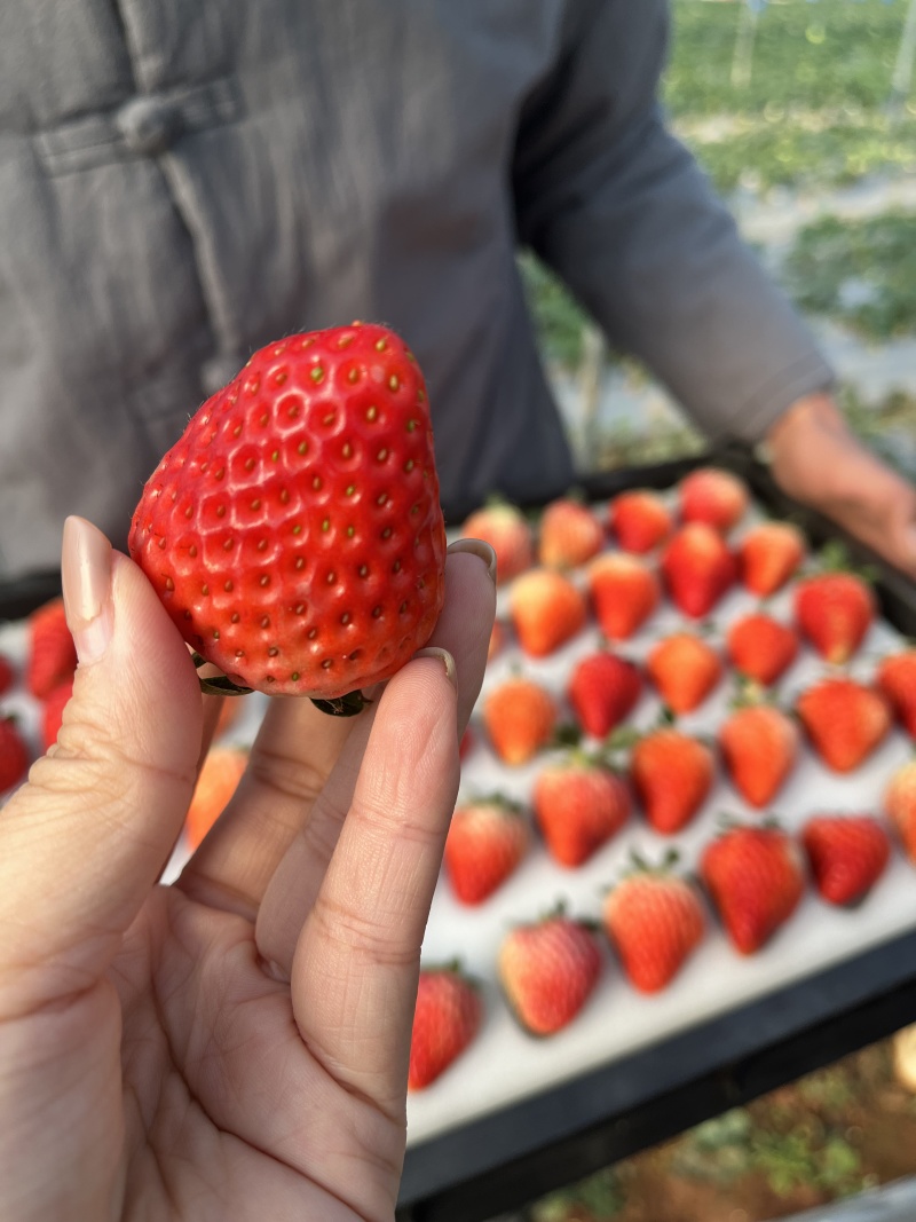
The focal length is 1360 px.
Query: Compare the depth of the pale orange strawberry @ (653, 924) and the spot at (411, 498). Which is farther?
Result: the pale orange strawberry @ (653, 924)
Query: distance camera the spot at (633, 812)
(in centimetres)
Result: ~54.0cm
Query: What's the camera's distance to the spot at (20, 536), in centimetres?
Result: ~61.0cm
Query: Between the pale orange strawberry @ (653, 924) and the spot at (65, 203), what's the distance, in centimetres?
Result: ~33.7cm
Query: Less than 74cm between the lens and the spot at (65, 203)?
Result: yes
